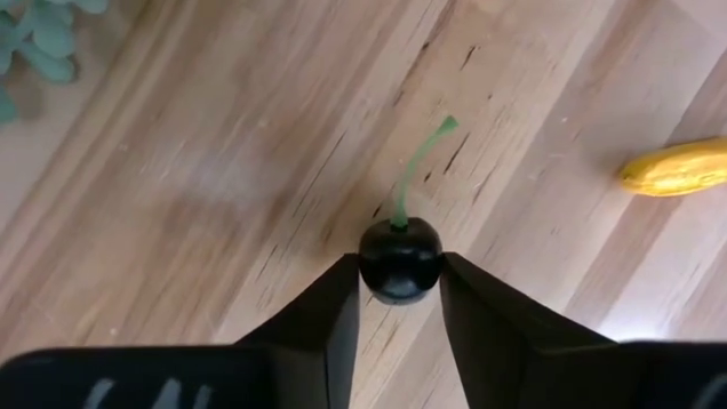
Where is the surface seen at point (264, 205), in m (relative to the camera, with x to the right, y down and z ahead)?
(-0.029, 0.000, 0.110)

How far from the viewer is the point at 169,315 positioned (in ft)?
0.364

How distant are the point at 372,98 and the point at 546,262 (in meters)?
0.080

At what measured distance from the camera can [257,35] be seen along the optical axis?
103 millimetres

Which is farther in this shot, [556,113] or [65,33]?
[556,113]

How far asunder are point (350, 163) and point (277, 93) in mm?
29

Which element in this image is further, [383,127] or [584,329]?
[383,127]

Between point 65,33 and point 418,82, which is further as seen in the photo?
point 418,82

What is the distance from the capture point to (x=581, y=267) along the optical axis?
0.127 metres

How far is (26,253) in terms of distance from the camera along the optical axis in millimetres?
103

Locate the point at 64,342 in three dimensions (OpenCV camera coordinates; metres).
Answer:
(-0.087, 0.040, 0.108)

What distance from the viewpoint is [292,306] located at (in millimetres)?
72

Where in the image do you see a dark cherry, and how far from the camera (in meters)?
(399, 261), 0.100 meters

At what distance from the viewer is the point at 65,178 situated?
0.333 ft

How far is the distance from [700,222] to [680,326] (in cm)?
4.0

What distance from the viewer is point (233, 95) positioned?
10.4 cm

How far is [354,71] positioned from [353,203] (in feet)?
0.128

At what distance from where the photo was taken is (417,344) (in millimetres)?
123
